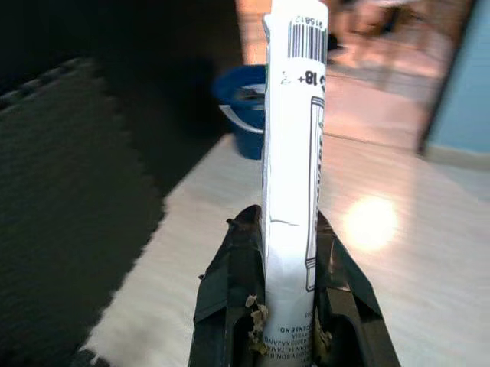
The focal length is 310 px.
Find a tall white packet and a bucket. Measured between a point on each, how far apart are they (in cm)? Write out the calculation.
Tall white packet: at (295, 24), depth ≈ 7.0 cm
Bucket: at (239, 91), depth ≈ 111.8 cm
Offset across the image ≈ 29.1 cm
Depth offset = 111.8 - 7.0 = 104.8 cm
Distance = sqrt(offset across the image^2 + depth offset^2) = sqrt(29.1^2 + 104.8^2) = 108.8 cm
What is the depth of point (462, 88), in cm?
91.6
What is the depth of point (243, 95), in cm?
111.1
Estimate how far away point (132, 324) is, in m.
0.844
